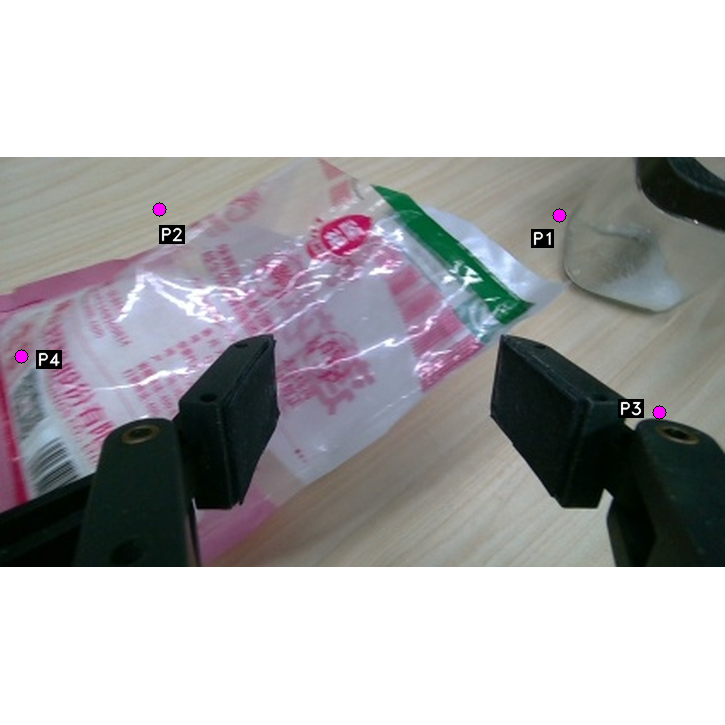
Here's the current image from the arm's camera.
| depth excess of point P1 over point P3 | 0.056m. |
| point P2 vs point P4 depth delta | 0.081m. |
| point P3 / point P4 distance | 0.308m. |
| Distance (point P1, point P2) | 0.267m. |
